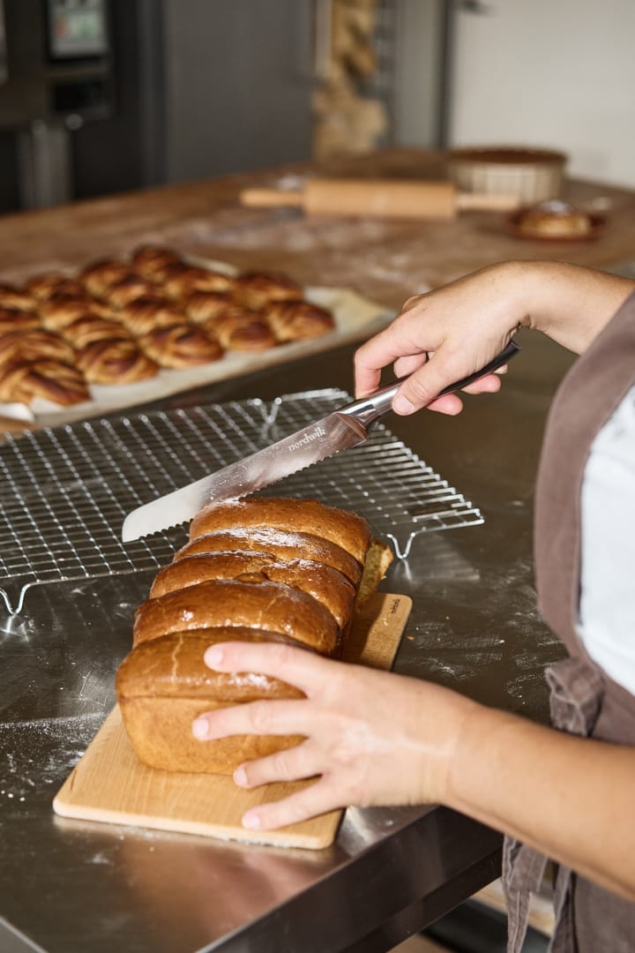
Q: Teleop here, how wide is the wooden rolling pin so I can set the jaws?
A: 0.05 meters
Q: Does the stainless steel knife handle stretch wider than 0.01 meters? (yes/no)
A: yes
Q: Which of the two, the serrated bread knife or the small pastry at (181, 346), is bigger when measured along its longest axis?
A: the serrated bread knife
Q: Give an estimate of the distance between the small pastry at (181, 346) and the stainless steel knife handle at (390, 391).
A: 0.62 meters
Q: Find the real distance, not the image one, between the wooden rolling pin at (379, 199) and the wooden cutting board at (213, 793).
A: 1.41 meters
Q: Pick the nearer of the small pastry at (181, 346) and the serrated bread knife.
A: the serrated bread knife
